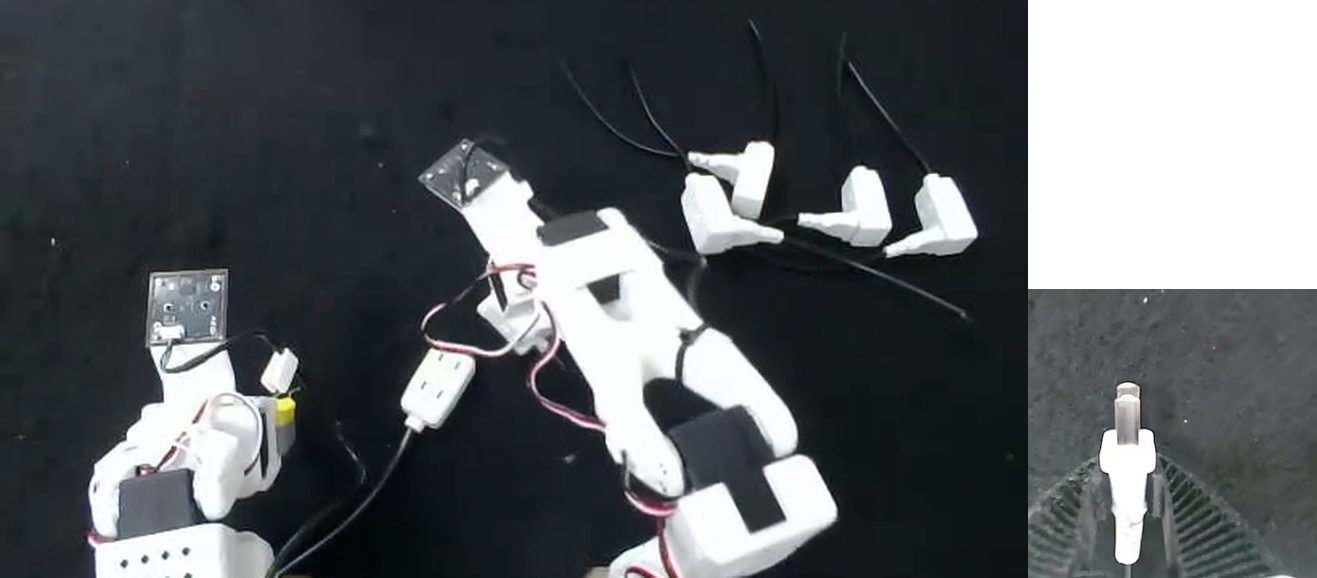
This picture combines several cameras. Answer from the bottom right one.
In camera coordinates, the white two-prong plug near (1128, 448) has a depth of 4 in.
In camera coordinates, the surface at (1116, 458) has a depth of 4 in.
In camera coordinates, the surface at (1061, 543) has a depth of 4 in.
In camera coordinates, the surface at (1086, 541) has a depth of 4 in.
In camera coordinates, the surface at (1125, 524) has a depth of 5 in.
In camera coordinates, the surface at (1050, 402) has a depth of 5 in.
